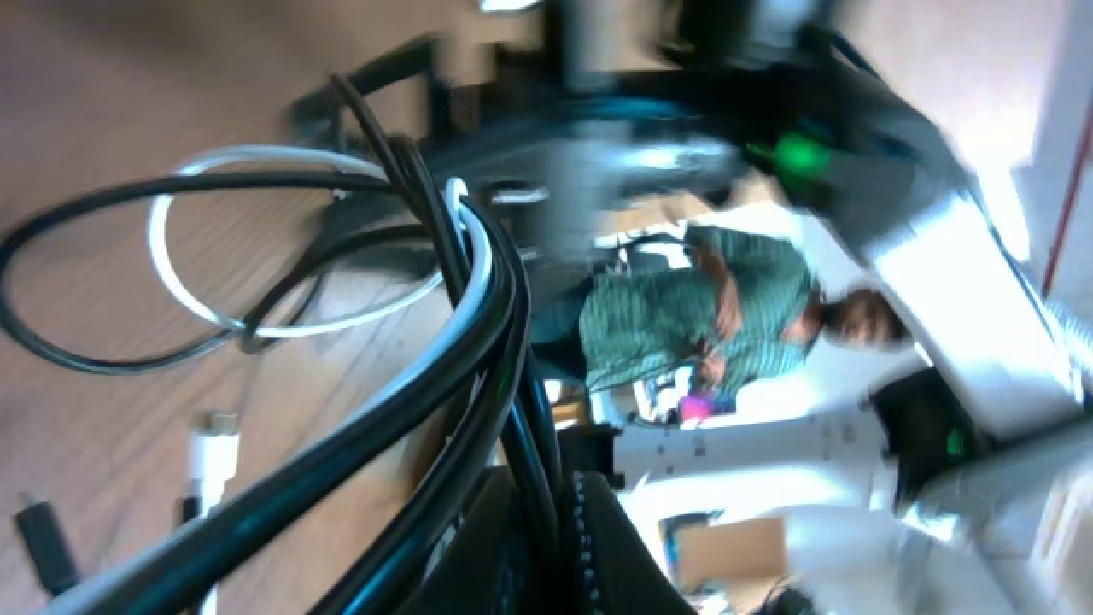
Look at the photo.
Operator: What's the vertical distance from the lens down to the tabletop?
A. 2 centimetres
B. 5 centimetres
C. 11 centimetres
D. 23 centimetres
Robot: D
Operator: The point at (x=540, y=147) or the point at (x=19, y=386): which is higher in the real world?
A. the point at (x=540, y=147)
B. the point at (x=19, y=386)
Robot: A
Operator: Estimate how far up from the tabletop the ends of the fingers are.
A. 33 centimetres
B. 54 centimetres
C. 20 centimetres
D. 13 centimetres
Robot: C
